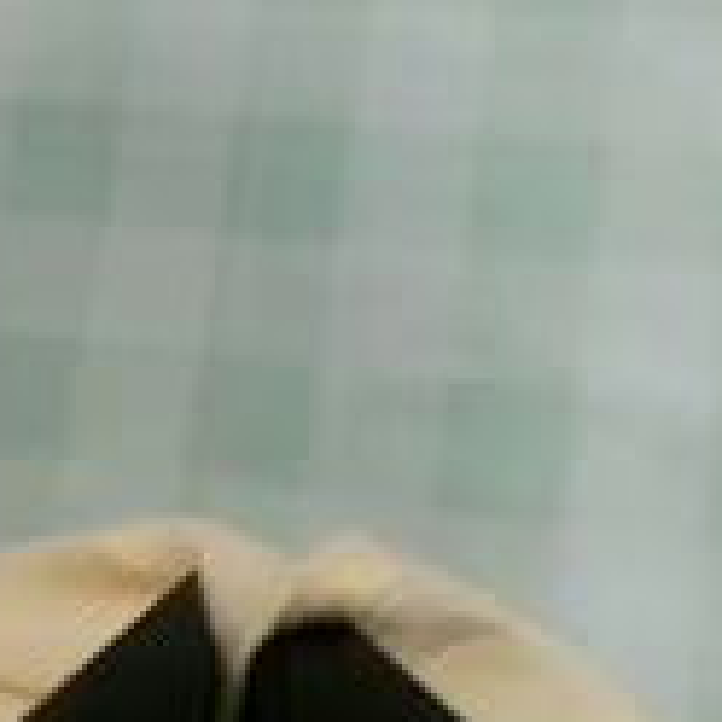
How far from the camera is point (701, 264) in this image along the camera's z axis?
40.6 cm

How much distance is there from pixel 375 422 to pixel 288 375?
1.23 inches

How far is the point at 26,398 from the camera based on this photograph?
16.79 inches

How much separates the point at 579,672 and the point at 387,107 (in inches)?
7.16

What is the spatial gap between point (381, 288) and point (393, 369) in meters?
0.026

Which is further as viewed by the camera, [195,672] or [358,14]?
[358,14]

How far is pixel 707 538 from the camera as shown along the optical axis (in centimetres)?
39.0

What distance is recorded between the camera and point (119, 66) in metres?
0.443

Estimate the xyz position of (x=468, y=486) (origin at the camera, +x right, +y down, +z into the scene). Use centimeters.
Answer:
(3.2, 3.7, 40.1)

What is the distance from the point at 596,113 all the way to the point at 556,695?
0.175 metres

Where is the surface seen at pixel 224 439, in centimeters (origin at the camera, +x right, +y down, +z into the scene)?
(-4.3, 2.5, 41.5)

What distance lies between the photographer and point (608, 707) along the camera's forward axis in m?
0.383

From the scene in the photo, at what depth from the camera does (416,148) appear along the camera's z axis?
0.424m

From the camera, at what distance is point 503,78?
424 mm

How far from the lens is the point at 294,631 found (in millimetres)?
167

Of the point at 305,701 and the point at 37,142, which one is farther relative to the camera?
the point at 37,142

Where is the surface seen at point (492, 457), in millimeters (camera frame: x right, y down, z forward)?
(38, 29, 402)

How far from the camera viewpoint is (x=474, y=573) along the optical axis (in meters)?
0.396

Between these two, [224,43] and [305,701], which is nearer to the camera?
[305,701]

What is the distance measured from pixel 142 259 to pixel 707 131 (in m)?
0.179
